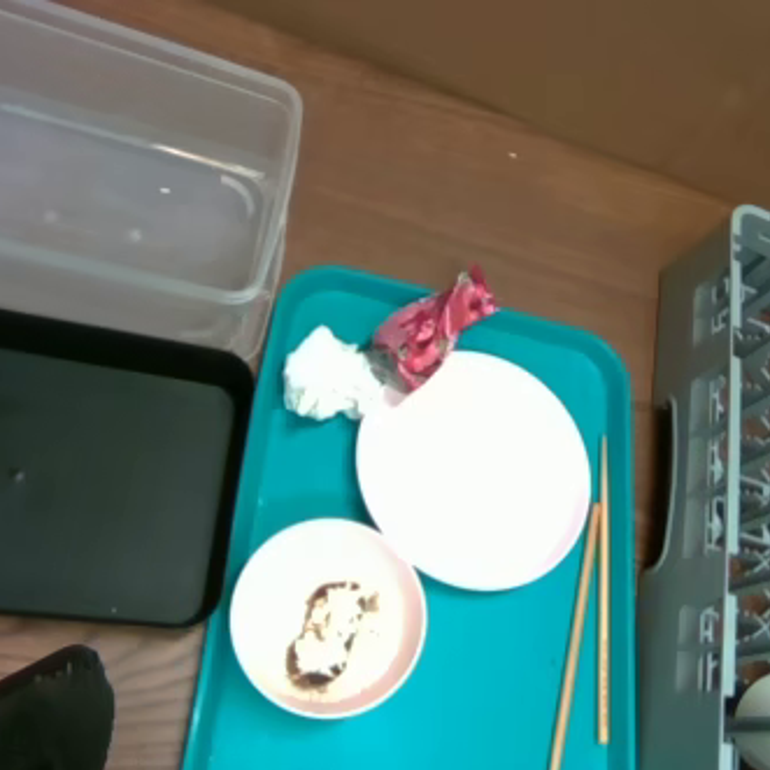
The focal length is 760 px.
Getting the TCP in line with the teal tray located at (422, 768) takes 3.4 centimetres to the left and 34.9 centimetres down.
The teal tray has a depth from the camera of 49.3 centimetres.
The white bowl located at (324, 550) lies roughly 41.0 centimetres from the fingertips.
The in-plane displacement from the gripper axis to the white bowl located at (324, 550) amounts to 9.8 centimetres to the left and 21.9 centimetres down.
